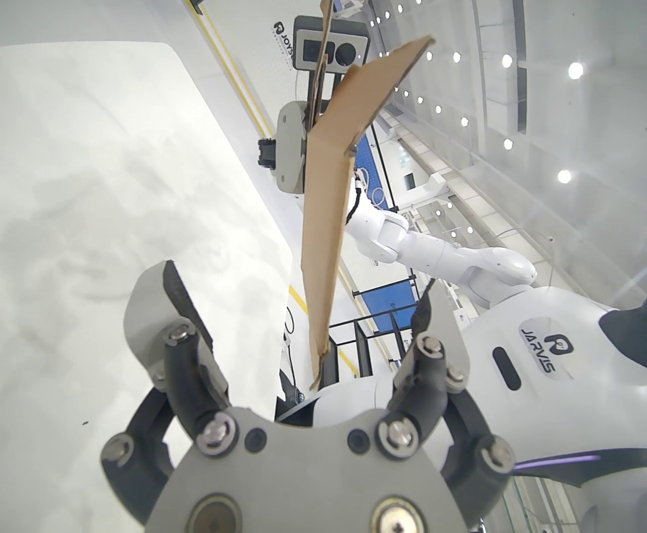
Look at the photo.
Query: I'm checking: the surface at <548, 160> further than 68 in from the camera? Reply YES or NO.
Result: YES
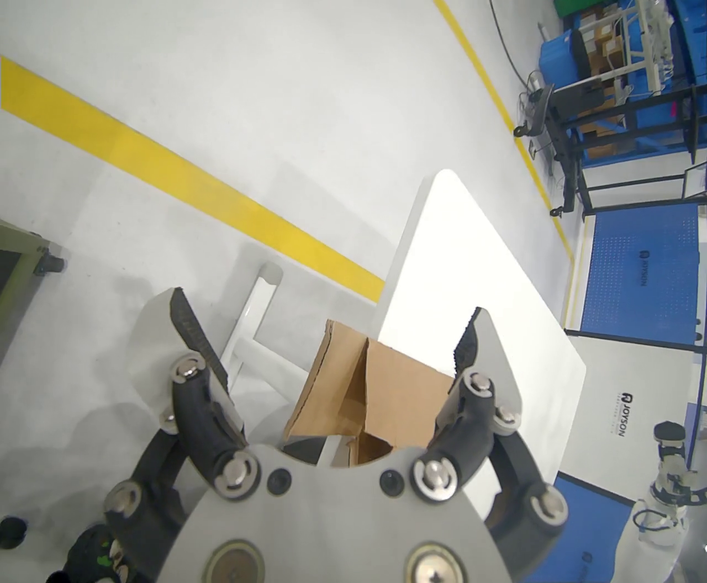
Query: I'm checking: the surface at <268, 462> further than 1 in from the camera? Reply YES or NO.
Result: YES
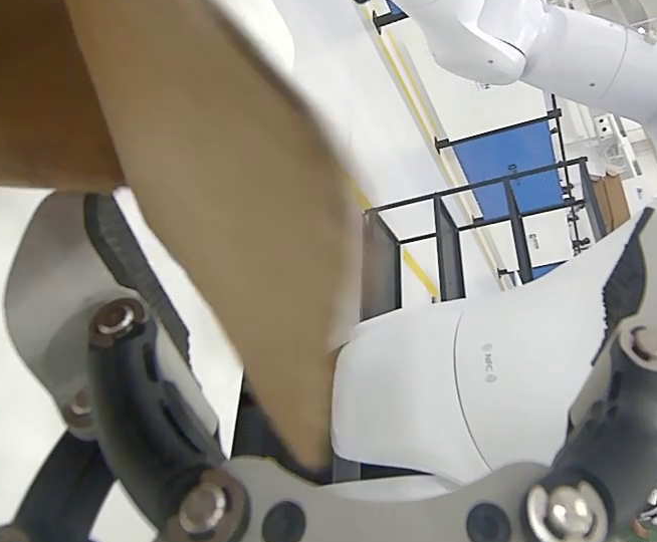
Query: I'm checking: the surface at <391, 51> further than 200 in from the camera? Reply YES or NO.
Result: NO
